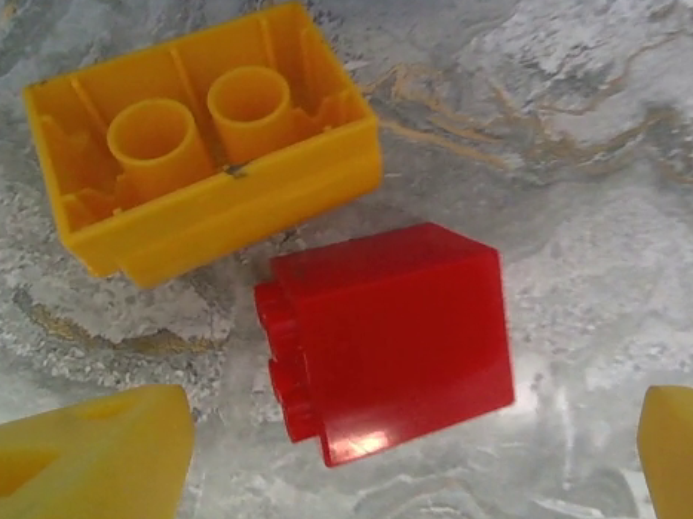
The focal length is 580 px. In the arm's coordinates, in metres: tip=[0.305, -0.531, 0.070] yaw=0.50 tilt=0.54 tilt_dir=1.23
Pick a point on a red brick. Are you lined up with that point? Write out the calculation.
Red brick: at (389, 344)
Spot straight below the gripper: (387, 388)
Gap right in the picture ≈ 0.000 m
Gap up in the picture ≈ 0.008 m
Picture right, in the arm's axes = (cos(yaw), sin(yaw)) = (cos(0.50), sin(0.50)) = (0.878, 0.479)
Picture up, in the arm's axes = (-sin(yaw), cos(yaw)) = (-0.479, 0.878)
Move = gap right × picture right + gap up × picture up = 0.000 × (0.878, 0.479) + 0.008 × (-0.479, 0.878) = (-0.004, 0.007) m
Target = tip + move = (0.305, -0.531) + (-0.004, 0.007) = (0.301, -0.524) m
Length of the move = √((-0.004)² + 0.007²) = 0.008 m
Lined up (within 0.02 m)? 0.008 < 0.02, so yes
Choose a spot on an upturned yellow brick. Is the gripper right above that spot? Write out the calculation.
Upturned yellow brick: at (205, 156)
Spot straight below the gripper: (387, 388)
Gap right in the picture ≈ -0.029 m
Gap up in the picture ≈ 0.041 m
Picture right, in the arm's axes = (cos(yaw), sin(yaw)) = (cos(0.50), sin(0.50)) = (0.878, 0.479)
Picture up, in the arm's axes = (-sin(yaw), cos(yaw)) = (-0.479, 0.878)
Move = gap right × picture right + gap up × picture up = -0.029 × (0.878, 0.479) + 0.041 × (-0.479, 0.878) = (-0.045, 0.022) m
Target = tip + move = (0.305, -0.531) + (-0.045, 0.022) = (0.260, -0.509) m
Length of the move = √((-0.045)² + 0.022²) = 0.050 m
Lined up (within 0.02 m)? 0.050 ≥ 0.02, so no
